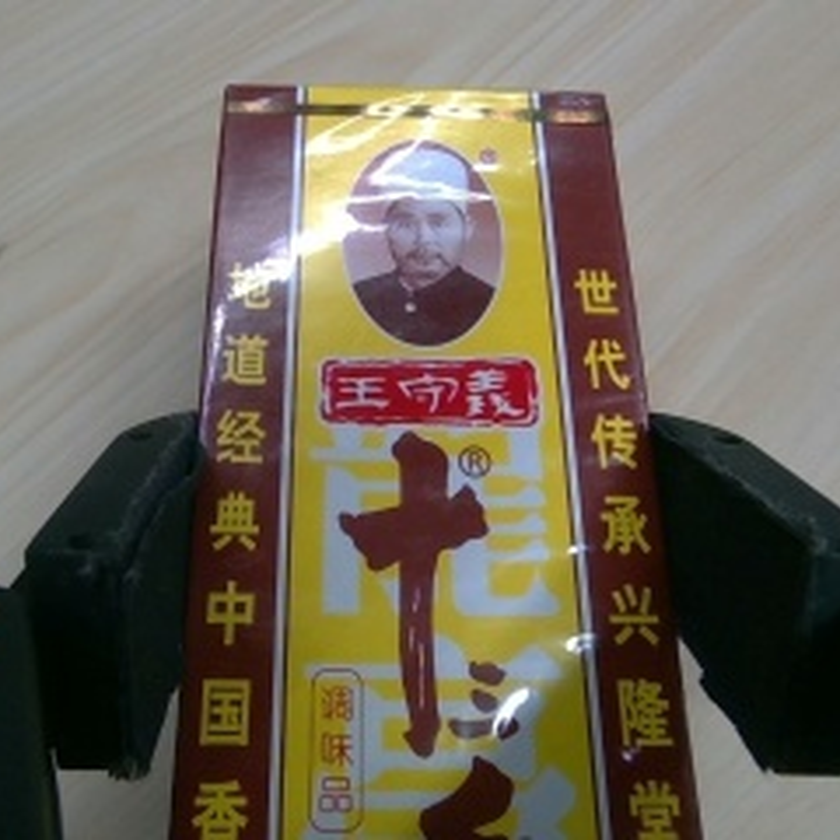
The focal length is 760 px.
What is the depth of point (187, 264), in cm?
16.5
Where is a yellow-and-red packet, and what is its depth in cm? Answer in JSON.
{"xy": [432, 687], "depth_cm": 7.7}
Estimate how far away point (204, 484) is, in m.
0.083
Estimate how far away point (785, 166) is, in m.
0.176
